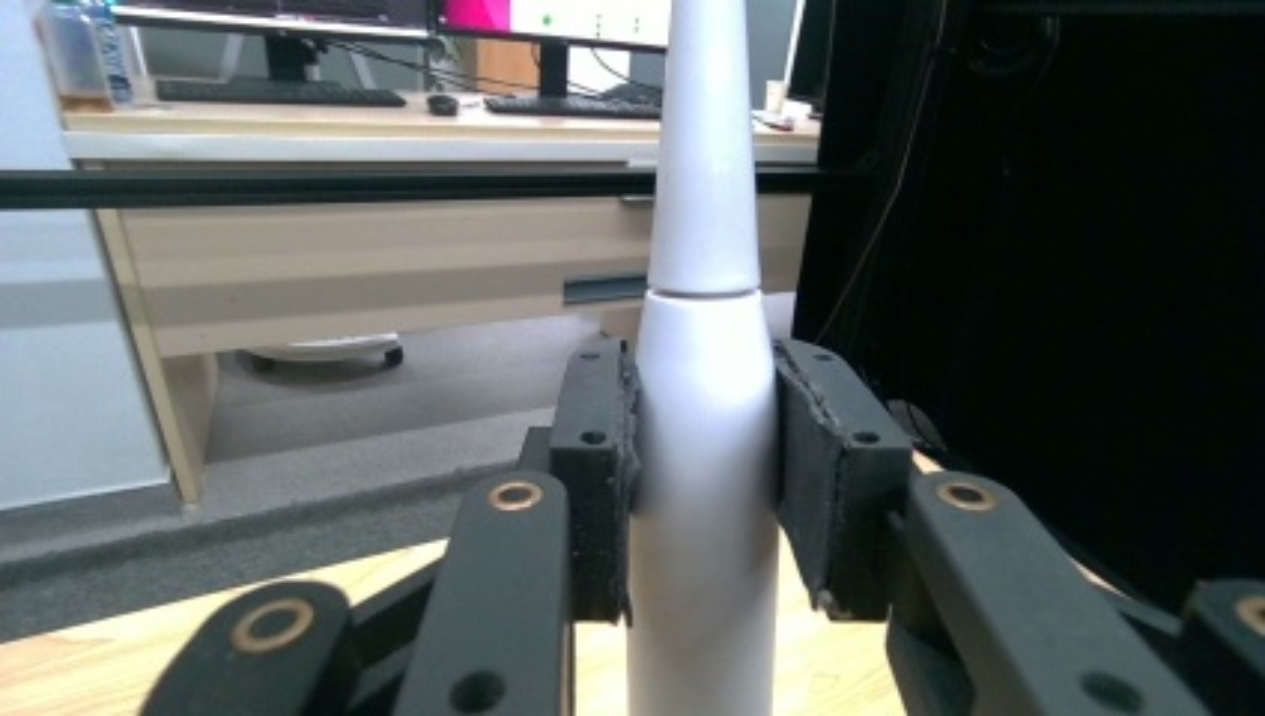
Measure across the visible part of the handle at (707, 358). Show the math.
True size ~ 2.1 cm
Edges: (638, 356), (772, 360)
Size in pixels = sqrt((772 - 638)**2 + (360 - 356)**2) = 134 px
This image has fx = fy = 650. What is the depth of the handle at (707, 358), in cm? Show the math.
Distance = focal length * true size / size in pixels = 650 * 2.1 / 134 = 10.2 cm
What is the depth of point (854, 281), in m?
1.336
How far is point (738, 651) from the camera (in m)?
0.106
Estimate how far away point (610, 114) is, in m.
1.426
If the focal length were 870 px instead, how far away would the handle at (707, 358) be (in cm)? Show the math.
Distance = focal length * true size / size in pixels = 870 * 2.1 / 134 = 13.6 cm
